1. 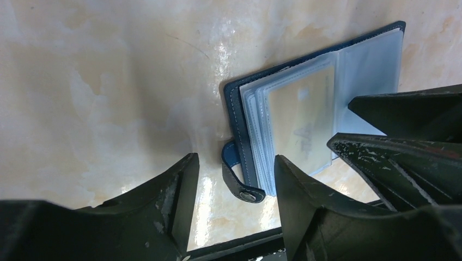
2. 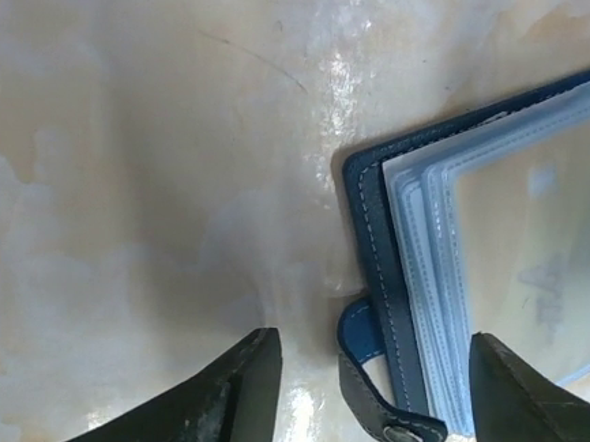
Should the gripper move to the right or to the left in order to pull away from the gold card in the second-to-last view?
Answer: left
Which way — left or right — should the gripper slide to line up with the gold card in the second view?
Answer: right
